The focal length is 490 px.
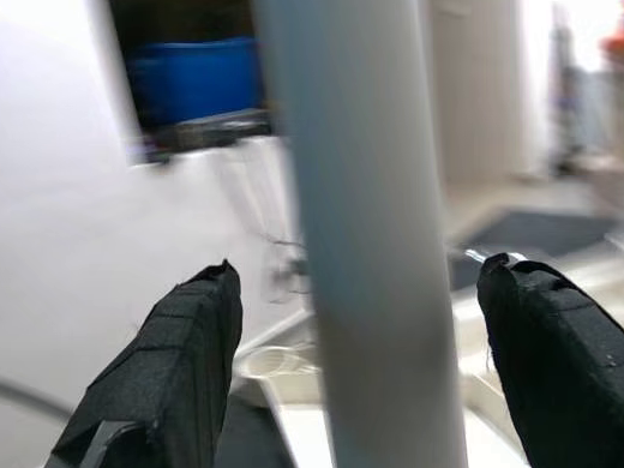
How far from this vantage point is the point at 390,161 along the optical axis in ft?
0.286

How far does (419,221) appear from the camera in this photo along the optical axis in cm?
9.0

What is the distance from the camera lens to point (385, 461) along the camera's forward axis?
0.313 feet

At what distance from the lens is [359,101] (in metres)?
0.085

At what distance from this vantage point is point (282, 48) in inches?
3.50

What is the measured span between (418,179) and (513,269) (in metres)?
0.026

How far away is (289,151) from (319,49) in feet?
0.065

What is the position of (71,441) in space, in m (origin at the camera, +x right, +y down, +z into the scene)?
(-0.029, 0.025, 0.059)

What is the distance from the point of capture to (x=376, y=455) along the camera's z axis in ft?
0.313

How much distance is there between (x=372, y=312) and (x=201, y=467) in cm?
3.9

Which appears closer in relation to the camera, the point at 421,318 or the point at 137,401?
the point at 137,401

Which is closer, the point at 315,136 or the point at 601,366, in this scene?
the point at 601,366

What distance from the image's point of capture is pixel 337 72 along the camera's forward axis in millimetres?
85

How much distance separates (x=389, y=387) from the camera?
9.3 centimetres

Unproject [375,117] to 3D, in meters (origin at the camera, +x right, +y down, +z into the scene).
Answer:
(0.011, -0.021, 0.086)

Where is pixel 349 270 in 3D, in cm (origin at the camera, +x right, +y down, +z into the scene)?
(0.7, 0.7, 9.1)

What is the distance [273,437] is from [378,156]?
372mm

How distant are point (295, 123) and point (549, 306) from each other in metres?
0.054

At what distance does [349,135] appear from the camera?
3.40 inches

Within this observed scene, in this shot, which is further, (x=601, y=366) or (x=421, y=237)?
(x=421, y=237)
